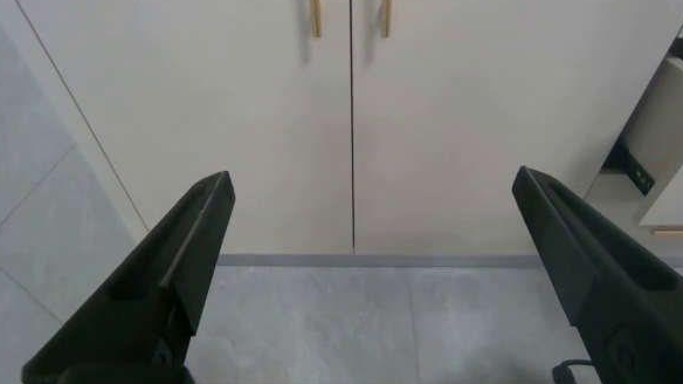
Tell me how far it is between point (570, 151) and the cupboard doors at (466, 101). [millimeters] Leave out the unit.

202

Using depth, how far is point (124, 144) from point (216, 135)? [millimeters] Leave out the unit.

157

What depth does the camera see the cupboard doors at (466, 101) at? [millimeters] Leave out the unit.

538

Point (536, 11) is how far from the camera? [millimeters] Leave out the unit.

450

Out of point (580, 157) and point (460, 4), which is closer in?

point (460, 4)

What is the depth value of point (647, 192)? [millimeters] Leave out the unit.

550

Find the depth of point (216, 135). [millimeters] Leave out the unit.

594

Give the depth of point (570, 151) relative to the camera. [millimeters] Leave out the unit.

591

